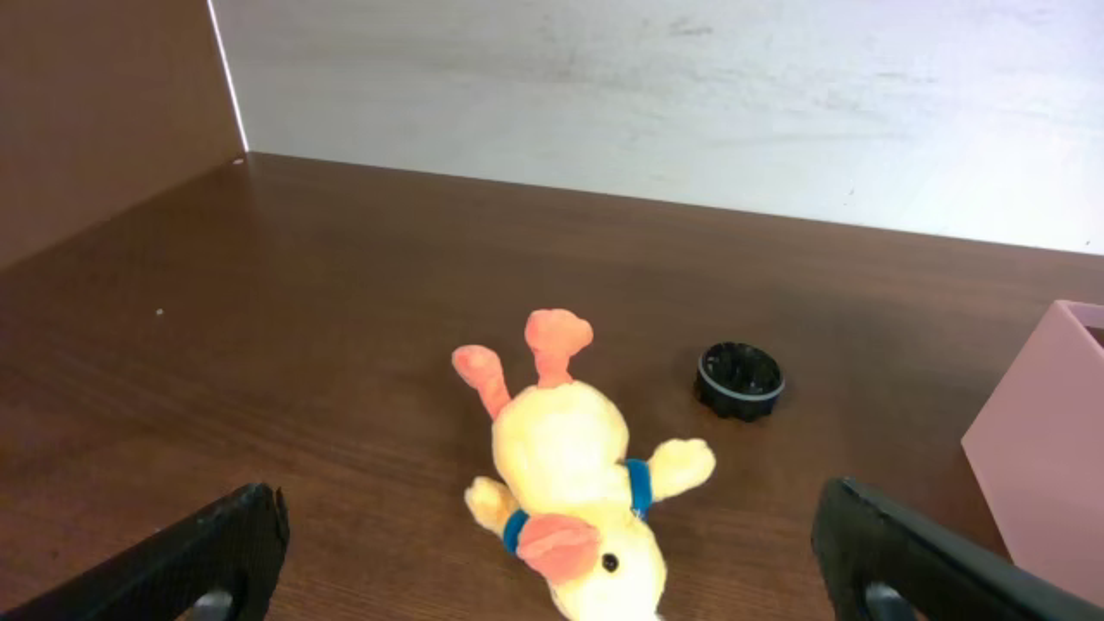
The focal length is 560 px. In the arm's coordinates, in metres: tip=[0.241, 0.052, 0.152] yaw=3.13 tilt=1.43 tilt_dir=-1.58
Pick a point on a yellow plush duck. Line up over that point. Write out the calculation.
Yellow plush duck: pixel (564, 514)
Where the gripper would land: below the picture
Error right in the picture ≈ 0.010 m
Error up in the picture ≈ 0.088 m
Picture right, in the arm's axes = (cos(yaw), sin(yaw)) = (cos(3.13), sin(3.13)) = (-1.000, 0.012)
Picture up, in the arm's axes = (-sin(yaw), cos(yaw)) = (-0.012, -1.000)
Move = error right × picture right + error up × picture up = 0.010 × (-1.000, 0.012) + 0.088 × (-0.012, -1.000) = (-0.011, -0.088) m
Goal = tip + move = (0.241, 0.052) + (-0.011, -0.088) = (0.230, -0.036) m
Length of the move = √((-0.011)² + (-0.088)²) = 0.089 m
Lined up to begin with (within 0.02 m)? 0.089 ≥ 0.02, so no
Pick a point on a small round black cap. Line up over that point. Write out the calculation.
Small round black cap: pixel (737, 387)
Where the gripper would land: below the picture
Error right in the picture ≈ 0.121 m
Error up in the picture ≈ 0.205 m
Picture right, in the arm's axes = (cos(yaw), sin(yaw)) = (cos(3.13), sin(3.13)) = (-1.000, 0.012)
Picture up, in the arm's axes = (-sin(yaw), cos(yaw)) = (-0.012, -1.000)
Move = error right × picture right + error up × picture up = 0.121 × (-1.000, 0.012) + 0.205 × (-0.012, -1.000) = (-0.123, -0.204) m
Goal = tip + move = (0.241, 0.052) + (-0.123, -0.204) = (0.118, -0.152) m
Length of the move = √((-0.123)² + (-0.204)²) = 0.238 m
Lined up to begin with (within 0.02 m)? 0.238 ≥ 0.02, so no
